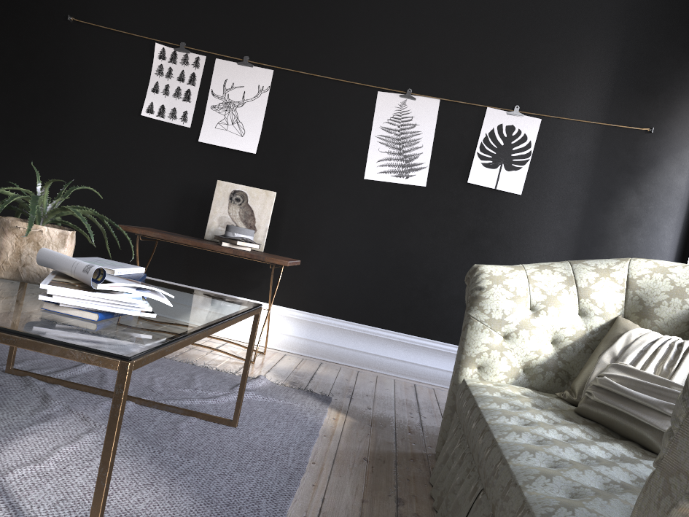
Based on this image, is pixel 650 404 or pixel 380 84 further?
pixel 380 84

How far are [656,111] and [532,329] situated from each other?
265cm

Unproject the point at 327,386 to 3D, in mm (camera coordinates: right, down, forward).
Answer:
(-110, 802, 4041)

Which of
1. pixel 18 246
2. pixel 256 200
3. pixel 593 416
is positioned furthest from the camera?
pixel 256 200

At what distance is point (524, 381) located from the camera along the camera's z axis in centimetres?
294

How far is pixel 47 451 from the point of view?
2161 millimetres

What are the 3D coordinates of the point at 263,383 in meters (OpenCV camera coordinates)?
(-0.46, 0.72, 3.69)

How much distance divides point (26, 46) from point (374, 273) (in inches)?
127

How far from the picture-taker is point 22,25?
16.6 ft

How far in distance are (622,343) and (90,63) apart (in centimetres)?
432

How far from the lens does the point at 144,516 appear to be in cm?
185

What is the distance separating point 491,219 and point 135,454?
327 centimetres

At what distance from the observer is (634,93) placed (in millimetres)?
4733

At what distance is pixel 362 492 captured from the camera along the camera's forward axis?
2.41 meters

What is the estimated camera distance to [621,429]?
219 centimetres

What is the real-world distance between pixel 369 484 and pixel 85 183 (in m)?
3.61

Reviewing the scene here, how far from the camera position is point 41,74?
505cm

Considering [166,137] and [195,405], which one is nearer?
[195,405]

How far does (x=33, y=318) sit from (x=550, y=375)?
219 cm

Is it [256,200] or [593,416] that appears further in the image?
[256,200]

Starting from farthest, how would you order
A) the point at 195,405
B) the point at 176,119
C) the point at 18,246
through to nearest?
the point at 176,119 > the point at 195,405 > the point at 18,246

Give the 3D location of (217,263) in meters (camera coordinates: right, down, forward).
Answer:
(-0.98, 0.04, 4.97)

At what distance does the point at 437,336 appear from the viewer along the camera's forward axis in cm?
485
